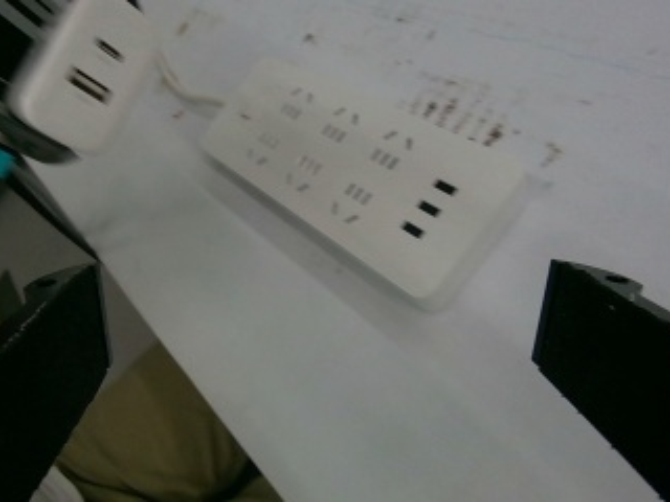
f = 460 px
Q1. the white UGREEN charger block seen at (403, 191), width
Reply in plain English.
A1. To grasp the white UGREEN charger block seen at (403, 191), the gripper must open about 0.085 m.

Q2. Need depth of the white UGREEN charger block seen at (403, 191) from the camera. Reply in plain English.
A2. The range from the camera to the white UGREEN charger block seen at (403, 191) is 0.249 m.

